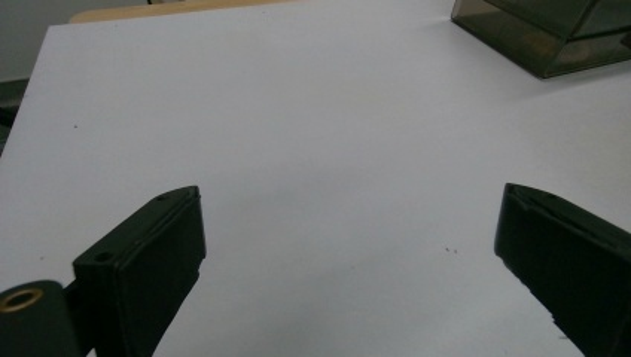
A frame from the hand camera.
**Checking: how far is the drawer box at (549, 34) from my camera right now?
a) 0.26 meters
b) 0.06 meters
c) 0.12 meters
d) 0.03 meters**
a

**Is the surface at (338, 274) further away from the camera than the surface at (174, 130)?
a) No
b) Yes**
a

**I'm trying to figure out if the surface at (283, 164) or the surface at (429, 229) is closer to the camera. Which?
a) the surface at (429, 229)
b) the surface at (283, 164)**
a

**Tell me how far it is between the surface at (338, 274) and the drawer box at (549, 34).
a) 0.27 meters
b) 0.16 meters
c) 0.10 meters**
a

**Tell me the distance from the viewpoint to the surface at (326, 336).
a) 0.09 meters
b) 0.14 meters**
b

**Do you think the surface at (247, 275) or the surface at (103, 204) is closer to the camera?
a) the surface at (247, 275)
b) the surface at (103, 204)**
a

